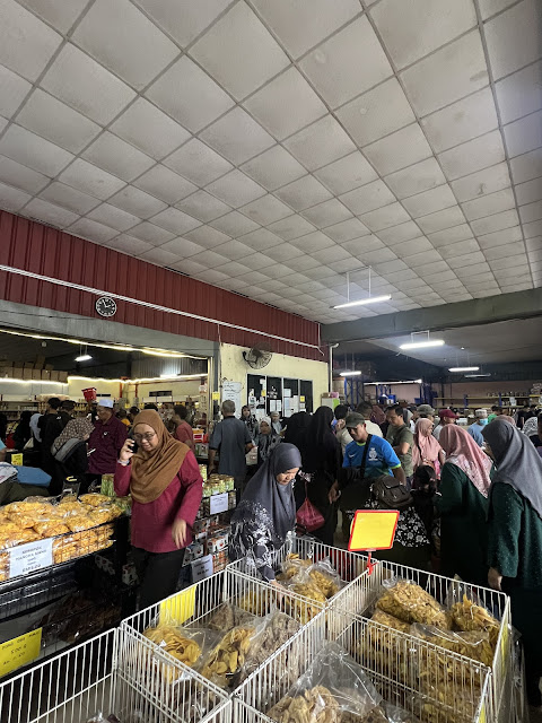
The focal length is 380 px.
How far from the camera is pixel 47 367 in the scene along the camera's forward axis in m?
10.2

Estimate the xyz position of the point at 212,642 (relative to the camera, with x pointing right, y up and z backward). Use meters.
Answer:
(-0.20, -0.97, -1.32)

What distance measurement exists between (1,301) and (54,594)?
10.9 feet

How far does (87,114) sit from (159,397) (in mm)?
7839

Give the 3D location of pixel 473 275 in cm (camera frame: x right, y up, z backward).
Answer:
(330, 141, -622)

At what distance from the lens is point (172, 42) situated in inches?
91.5

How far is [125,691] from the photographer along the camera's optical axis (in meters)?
1.15

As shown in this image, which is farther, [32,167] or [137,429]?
[32,167]

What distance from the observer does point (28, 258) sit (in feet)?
14.4

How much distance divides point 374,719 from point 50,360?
11981 mm

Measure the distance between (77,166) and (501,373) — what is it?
17770 millimetres

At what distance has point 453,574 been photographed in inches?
105

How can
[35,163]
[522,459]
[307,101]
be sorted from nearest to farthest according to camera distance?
[522,459] → [307,101] → [35,163]

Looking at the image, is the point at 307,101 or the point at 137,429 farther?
the point at 307,101

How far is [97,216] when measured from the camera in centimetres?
433

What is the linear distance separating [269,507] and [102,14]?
2939 mm

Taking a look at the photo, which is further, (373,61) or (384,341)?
(384,341)

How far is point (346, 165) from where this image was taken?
3500 mm

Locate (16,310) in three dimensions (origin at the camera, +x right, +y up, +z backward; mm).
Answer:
(-2836, 572, -4258)

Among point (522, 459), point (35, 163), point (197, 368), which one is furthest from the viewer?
point (197, 368)

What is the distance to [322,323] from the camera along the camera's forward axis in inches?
369

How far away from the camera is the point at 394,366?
17109 millimetres

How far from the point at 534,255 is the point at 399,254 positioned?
196 centimetres
